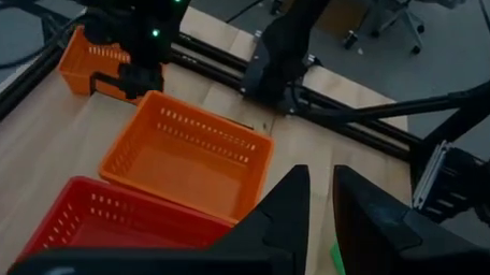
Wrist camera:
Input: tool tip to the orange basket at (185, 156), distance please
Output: 0.331 metres
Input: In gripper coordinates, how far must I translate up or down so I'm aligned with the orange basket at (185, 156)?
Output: down 0.121 metres
